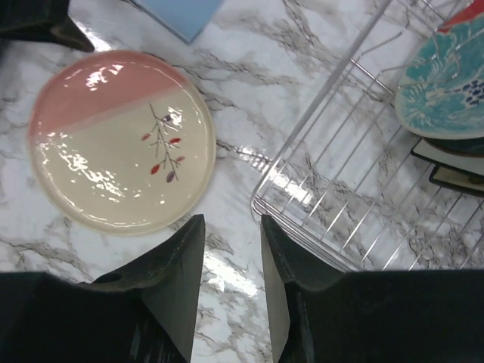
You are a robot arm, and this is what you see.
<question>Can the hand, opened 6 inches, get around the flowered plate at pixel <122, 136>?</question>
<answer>no</answer>
